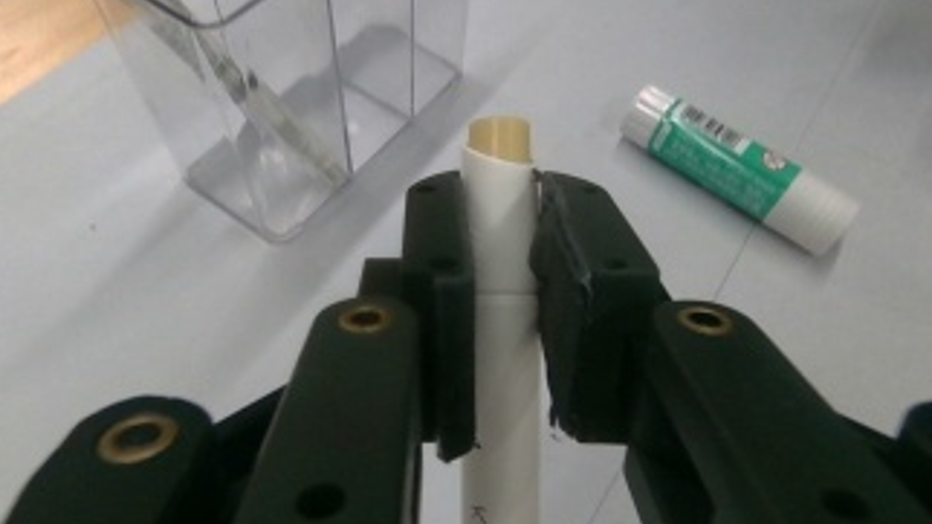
- I'm wondering whether the green glue-stick tube is less wide than 1cm. Return a boolean.
= False
- Estimate the actual length of the green glue-stick tube. (Unit: centimetres) A rough figure will do.
= 9
